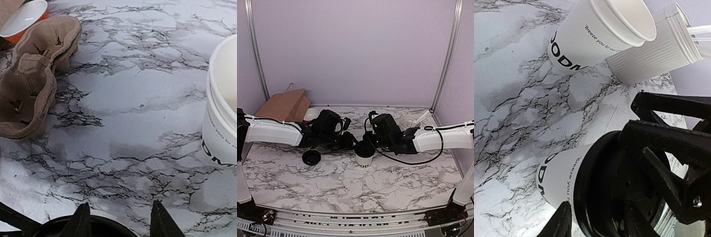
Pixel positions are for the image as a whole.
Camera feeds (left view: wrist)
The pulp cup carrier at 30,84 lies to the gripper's left.
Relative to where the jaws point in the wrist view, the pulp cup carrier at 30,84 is 5 millimeters up.
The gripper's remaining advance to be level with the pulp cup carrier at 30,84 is 198 millimeters.
